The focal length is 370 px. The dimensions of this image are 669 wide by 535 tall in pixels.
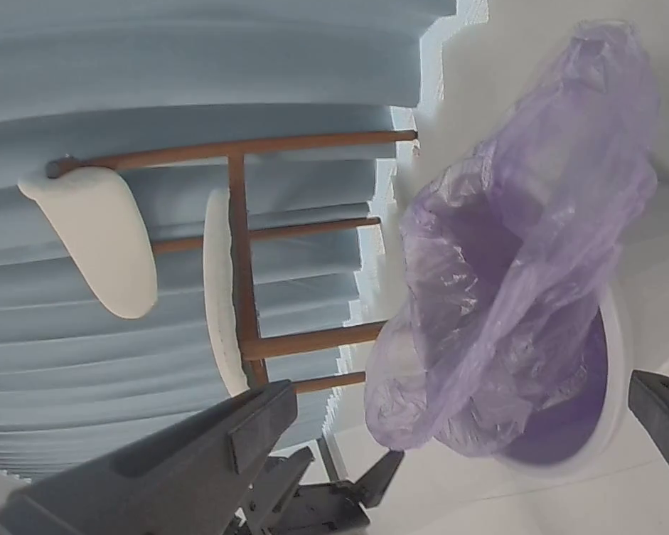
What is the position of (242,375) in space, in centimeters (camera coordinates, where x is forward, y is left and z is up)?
(53.2, 13.1, -14.9)

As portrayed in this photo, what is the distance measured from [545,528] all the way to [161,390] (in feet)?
5.004

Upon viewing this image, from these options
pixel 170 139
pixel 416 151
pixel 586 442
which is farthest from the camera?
pixel 416 151

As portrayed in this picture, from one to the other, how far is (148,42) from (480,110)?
0.562 metres

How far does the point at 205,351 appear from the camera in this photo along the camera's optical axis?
139.6 centimetres

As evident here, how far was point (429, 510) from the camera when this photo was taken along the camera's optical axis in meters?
1.174

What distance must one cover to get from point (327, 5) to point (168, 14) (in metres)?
0.258

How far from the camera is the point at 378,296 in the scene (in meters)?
1.176

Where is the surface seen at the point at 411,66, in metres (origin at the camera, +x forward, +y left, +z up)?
(0.658, -0.134, 0.397)

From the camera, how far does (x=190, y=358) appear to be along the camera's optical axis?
1414 millimetres

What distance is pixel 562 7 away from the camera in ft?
1.063

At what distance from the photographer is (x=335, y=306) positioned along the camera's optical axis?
1407 mm

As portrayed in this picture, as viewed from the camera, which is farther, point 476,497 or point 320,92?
point 476,497

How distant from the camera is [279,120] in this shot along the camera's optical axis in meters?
0.708

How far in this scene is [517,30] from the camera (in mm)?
409

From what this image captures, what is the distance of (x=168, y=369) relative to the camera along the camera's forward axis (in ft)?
4.764

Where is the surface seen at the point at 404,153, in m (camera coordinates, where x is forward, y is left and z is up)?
(0.838, -0.156, 0.268)

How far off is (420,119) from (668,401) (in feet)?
2.522

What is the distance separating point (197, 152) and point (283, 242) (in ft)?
1.454

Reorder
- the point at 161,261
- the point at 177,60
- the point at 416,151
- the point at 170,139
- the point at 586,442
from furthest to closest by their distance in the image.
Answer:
the point at 161,261 → the point at 416,151 → the point at 170,139 → the point at 177,60 → the point at 586,442

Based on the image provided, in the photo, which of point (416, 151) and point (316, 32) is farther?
point (416, 151)

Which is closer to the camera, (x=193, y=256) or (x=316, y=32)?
(x=316, y=32)

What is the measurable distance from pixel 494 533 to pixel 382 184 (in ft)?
3.083
